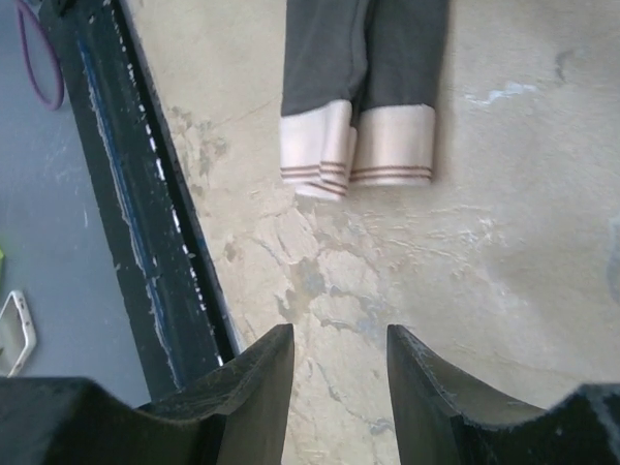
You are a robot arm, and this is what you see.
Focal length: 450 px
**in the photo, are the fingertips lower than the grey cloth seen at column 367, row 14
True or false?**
true

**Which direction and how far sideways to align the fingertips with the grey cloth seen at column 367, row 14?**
15 millimeters to the right

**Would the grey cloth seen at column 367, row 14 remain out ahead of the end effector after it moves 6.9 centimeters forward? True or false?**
true

